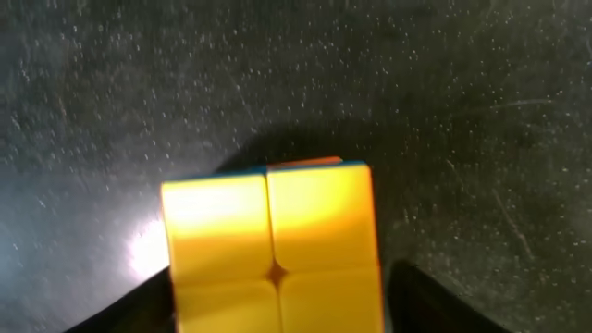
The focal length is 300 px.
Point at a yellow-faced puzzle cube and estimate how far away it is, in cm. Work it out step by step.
Location: (272, 228)
Edges: (170, 262), (375, 243)
Size in pixels = sqrt((375 - 170)**2 + (262 - 243)**2) = 206 px
True size ~ 5.0 cm
Depth = focal length * true size / size in pixels = 300 * 5.0 / 206 = 7.3 cm
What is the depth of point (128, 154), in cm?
12.0
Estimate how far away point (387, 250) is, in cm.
12.3
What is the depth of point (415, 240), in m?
0.12
